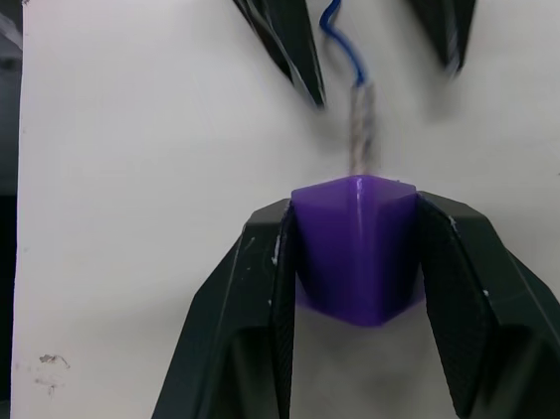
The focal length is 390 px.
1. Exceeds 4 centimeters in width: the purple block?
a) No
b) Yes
a
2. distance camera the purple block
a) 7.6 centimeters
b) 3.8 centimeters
a
